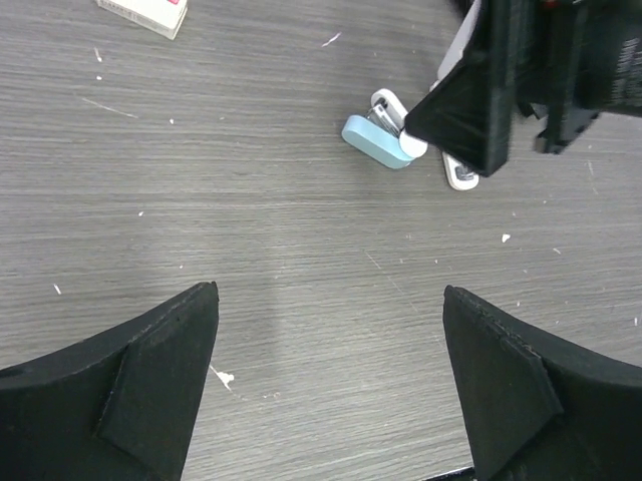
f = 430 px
Estimate the camera's range to point <266, 56>.
Answer: Approx. 14.0 in.
Work out how far point <329, 292> is from the camera's viewpoint.
Answer: Approx. 13.3 in.
hey which is further back, point <414, 410> or point <549, 358>
Answer: Point <414, 410>.
What's the camera's distance to point <357, 267>?
Answer: Approx. 13.7 in.
